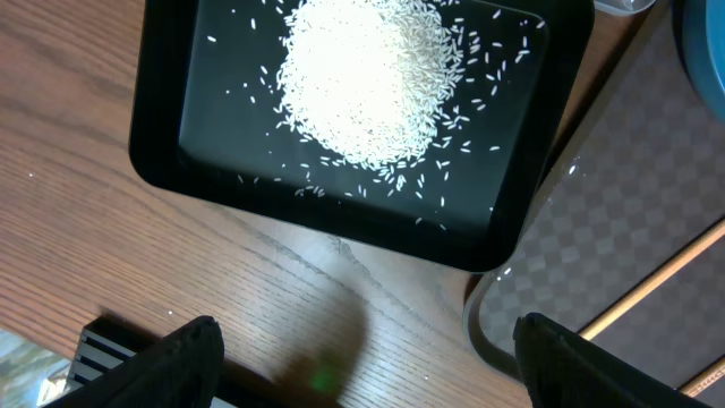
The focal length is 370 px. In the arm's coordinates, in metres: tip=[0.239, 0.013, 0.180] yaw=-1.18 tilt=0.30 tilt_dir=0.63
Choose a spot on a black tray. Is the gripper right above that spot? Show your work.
Black tray: at (202, 147)
Where the gripper would land: (382, 208)
Offset right in the picture ≈ -0.142 m
Offset up in the picture ≈ 0.044 m
Picture right, in the arm's axes = (cos(yaw), sin(yaw)) = (cos(-1.18), sin(-1.18)) = (0.381, -0.925)
Picture up, in the arm's axes = (-sin(yaw), cos(yaw)) = (0.925, 0.381)
Move = offset right * picture right + offset up * picture up = -0.142 * (0.381, -0.925) + 0.044 * (0.925, 0.381) = (-0.013, 0.148) m
Goal = tip + move = (0.239, 0.013) + (-0.013, 0.148) = (0.226, 0.161) m
Distance to move = sqrt((-0.013)^2 + 0.148^2) = 0.149 m
Lined up (within 0.02 m)? 0.149 >= 0.02, so no
